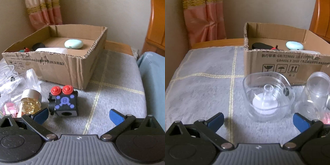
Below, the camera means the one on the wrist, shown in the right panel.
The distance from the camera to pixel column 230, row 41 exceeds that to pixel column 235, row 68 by 12cm.
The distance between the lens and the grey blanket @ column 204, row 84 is 21cm.
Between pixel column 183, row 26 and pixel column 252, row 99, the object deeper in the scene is pixel column 183, row 26.
